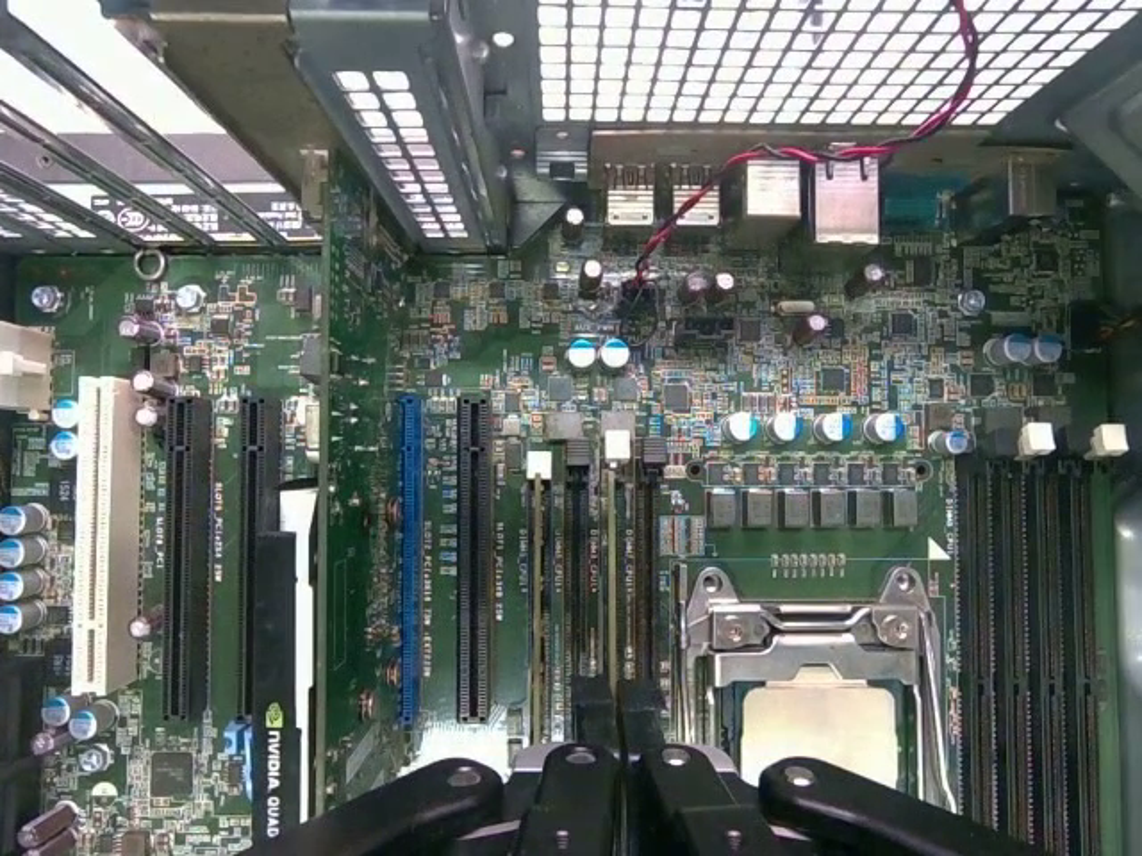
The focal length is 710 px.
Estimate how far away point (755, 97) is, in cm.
15.9
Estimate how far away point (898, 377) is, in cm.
20.6
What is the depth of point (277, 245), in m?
0.201
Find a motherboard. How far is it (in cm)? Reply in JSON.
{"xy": [787, 485], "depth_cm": 20.4}
